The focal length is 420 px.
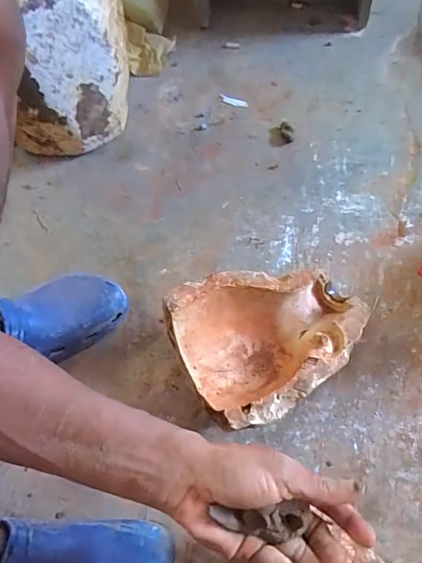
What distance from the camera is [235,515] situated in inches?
11.49

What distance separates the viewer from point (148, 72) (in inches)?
35.48

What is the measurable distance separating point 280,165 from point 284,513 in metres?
0.58

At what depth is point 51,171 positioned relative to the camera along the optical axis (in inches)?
31.37

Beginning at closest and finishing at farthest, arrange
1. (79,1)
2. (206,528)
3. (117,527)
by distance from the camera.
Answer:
(206,528) → (117,527) → (79,1)

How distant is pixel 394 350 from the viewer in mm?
535

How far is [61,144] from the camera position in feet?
2.52

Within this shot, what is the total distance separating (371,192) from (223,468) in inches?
21.40

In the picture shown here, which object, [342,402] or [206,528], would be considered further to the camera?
[342,402]

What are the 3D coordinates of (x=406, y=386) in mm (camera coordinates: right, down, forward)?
(258, 140, 507)

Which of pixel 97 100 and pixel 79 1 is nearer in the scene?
pixel 79 1

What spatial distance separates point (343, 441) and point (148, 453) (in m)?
0.29

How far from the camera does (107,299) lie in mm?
585

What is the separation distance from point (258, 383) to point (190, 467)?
0.753ft

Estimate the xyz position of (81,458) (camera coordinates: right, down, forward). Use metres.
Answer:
(-0.093, 0.132, 0.305)

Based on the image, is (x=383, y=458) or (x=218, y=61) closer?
(x=383, y=458)

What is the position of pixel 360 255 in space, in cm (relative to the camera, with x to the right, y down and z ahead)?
(22.9, -3.5, 61.9)

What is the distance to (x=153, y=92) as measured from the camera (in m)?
0.86

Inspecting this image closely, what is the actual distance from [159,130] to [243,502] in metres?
0.69

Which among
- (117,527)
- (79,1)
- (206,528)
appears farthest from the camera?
(79,1)

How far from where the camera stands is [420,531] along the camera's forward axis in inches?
16.32

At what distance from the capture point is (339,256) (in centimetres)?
62.5

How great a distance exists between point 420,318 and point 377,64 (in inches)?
21.63
